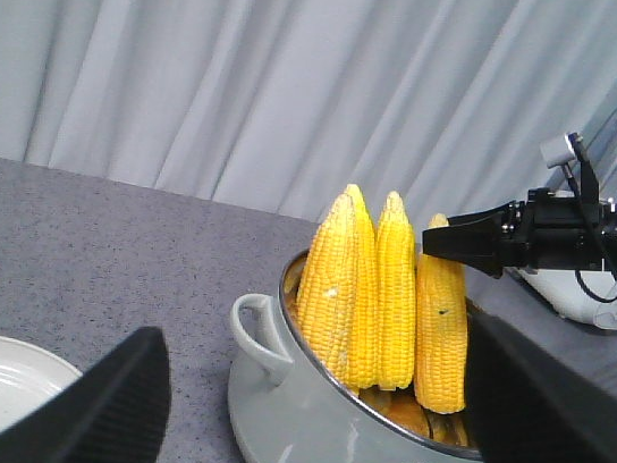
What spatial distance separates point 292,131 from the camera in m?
0.777

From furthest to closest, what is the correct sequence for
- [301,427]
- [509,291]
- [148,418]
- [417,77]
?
1. [509,291]
2. [417,77]
3. [301,427]
4. [148,418]

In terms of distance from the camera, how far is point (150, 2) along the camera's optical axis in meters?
0.642

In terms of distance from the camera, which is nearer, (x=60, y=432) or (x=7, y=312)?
(x=60, y=432)

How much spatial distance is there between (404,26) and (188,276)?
440 millimetres

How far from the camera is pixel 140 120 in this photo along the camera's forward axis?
723 millimetres

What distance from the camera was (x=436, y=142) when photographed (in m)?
0.882

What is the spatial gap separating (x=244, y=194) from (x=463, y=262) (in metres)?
0.413

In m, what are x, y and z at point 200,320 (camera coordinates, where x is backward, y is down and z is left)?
(-0.597, 0.094, 0.114)

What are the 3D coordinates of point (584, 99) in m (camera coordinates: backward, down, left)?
(-0.901, -0.213, -0.443)

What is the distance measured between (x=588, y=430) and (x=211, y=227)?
0.725m

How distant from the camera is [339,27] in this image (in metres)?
0.717

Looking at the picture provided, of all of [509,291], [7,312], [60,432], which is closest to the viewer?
[60,432]

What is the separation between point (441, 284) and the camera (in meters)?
0.512

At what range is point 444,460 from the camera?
1.192ft

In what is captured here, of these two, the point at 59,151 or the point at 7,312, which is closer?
the point at 7,312

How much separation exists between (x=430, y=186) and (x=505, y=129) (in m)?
0.156

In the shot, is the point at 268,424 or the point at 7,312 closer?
the point at 268,424

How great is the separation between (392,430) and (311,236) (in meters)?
0.530

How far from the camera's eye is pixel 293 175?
0.822 meters

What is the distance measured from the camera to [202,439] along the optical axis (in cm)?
46.9

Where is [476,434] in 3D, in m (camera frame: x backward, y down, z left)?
(-0.117, 0.041, -0.034)

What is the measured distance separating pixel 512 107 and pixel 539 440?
887 millimetres
